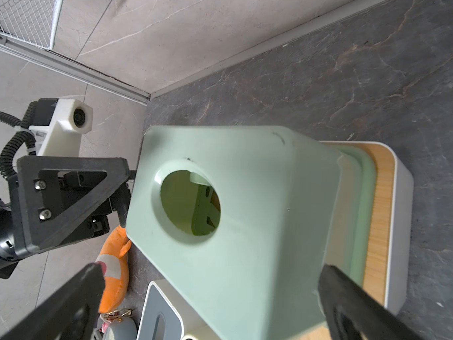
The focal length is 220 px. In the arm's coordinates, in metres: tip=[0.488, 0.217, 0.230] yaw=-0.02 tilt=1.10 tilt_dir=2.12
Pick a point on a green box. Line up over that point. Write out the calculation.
Green box: at (252, 224)
Where the gripper would land: (248, 271)
Offset right in the picture ≈ 0.004 m
Offset up in the picture ≈ 0.020 m
Picture right, in the arm's axes = (cos(yaw), sin(yaw)) = (cos(-0.02), sin(-0.02)) = (1.000, -0.020)
Picture up, in the arm's axes = (-sin(yaw), cos(yaw)) = (0.020, 1.000)
Move = offset right · picture right + offset up · picture up = 0.004 · (1.000, -0.020) + 0.020 · (0.020, 1.000) = (0.004, 0.020) m
Goal = tip + move = (0.488, 0.217) + (0.004, 0.020) = (0.492, 0.237) m
Distance to move = √(0.004² + 0.020²) = 0.02040 m
Lined up before moving (within 0.02 m)? 0.02040 ≥ 0.02, so no
